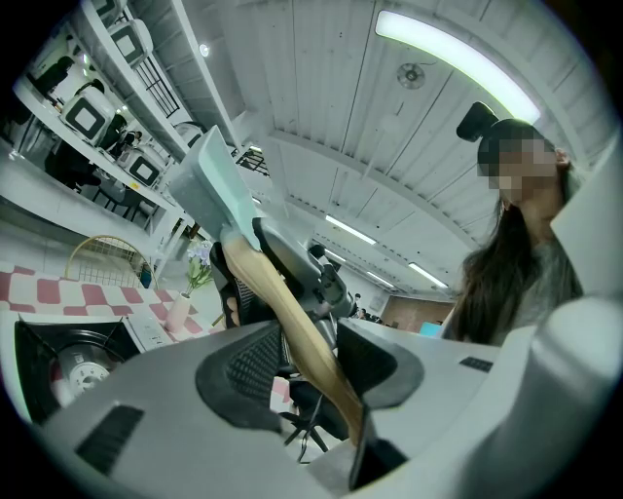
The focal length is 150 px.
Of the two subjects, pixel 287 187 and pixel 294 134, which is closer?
pixel 294 134

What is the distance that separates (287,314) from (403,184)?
7.846 ft

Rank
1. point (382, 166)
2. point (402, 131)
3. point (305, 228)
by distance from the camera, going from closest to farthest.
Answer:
point (402, 131) < point (382, 166) < point (305, 228)

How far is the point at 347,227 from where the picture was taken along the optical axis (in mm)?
3053

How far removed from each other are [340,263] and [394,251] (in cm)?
189.4

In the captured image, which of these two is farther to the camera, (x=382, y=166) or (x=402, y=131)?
(x=382, y=166)

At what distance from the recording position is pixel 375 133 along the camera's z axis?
1.38 m

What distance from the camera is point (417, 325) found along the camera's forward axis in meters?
3.92

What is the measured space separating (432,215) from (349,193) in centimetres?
147.7

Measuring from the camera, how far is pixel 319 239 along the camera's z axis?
499.5cm

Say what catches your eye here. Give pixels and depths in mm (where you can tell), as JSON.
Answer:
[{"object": "pan", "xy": [210, 185]}, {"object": "handle", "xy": [291, 317], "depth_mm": 91}]

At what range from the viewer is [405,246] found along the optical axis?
10.174 feet

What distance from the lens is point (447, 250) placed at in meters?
2.31

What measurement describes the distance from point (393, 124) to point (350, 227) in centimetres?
215.9

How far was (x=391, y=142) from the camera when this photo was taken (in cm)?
137.6

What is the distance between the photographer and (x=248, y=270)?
0.10m

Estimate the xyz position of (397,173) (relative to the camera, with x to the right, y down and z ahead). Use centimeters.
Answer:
(119.7, -103.5, 171.8)

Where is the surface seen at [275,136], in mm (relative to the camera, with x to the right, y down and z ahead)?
(-542, -1767, 1951)
